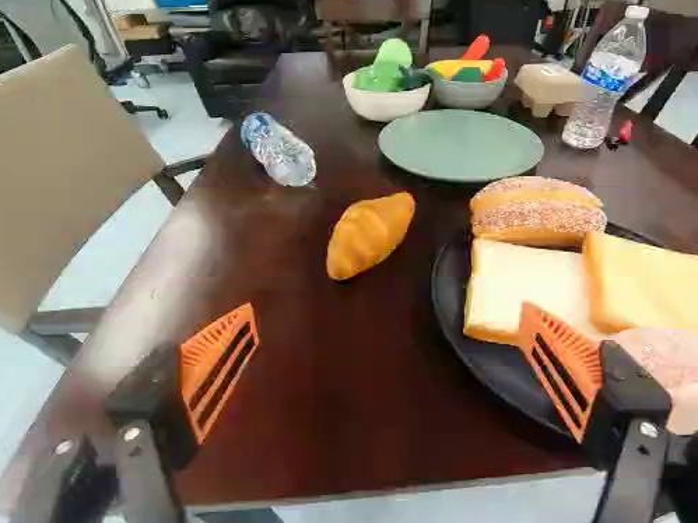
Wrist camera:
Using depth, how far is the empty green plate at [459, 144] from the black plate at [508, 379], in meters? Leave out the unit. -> 0.392
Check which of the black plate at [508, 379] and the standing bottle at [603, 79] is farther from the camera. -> standing bottle
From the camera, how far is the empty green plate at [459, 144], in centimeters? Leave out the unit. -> 50.7
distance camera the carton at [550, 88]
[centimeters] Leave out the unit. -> 54.9
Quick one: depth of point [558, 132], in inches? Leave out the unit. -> 21.1
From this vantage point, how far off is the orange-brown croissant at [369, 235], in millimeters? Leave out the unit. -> 320
